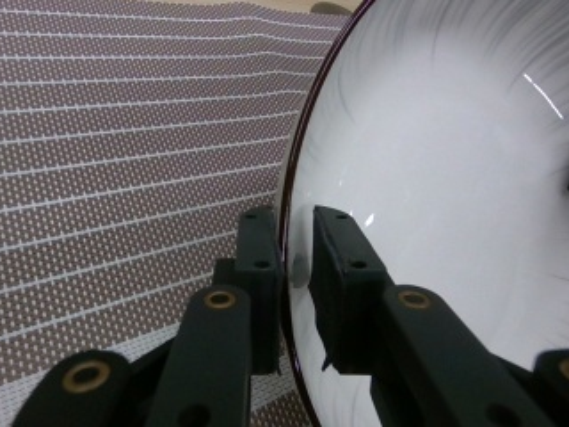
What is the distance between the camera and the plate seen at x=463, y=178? 16.1 cm.
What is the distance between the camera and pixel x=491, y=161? 16.5 cm.
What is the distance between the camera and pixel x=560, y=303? 18.8 cm.
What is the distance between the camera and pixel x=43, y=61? 14.7 cm.
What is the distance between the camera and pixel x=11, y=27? 14.7 cm.
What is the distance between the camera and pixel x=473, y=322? 17.5 cm.
